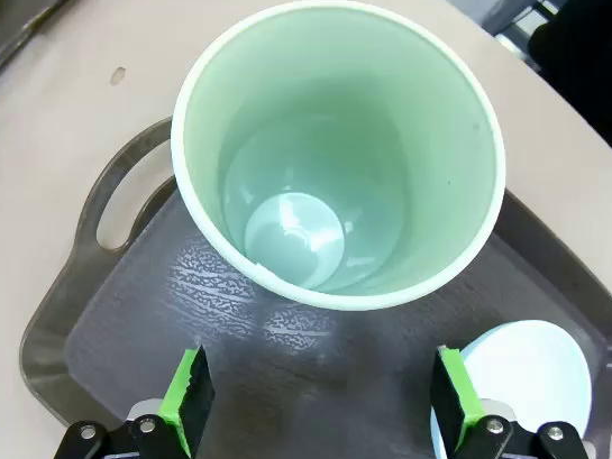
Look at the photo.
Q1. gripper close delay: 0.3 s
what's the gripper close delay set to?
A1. 0.3 s

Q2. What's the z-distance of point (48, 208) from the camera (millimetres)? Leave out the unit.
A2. 245

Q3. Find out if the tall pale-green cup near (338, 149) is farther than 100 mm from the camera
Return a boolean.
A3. true

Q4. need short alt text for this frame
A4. Robot gripper facing a pale-green container and a dark tray on a beige surface.

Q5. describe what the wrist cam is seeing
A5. A large pale-green container with a small round cup-like item at its bottom sits above a dark grey handled tray on a beige surface, with a pale rounded item at lower right and two black-and-green gripper fingers in front.

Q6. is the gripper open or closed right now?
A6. The gripper is open, with its two fingers spread apart.

